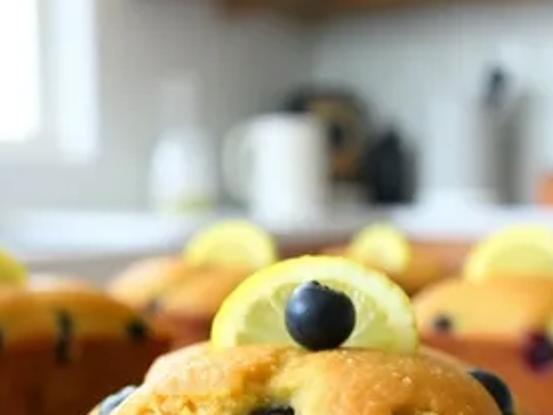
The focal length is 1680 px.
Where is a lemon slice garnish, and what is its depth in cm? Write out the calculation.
Location: (333, 273)
Edge pixels: (223, 305), (411, 307)
Size in pixels = sqrt((411 - 223)^2 + (307 - 305)^2) = 188 px
Actual size: about 4.0 cm
Depth = focal length * actual size / size in pixels = 1680 * 4.0 / 188 = 35.7 cm
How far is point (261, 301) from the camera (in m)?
0.360
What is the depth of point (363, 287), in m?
0.355
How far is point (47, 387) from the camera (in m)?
0.490
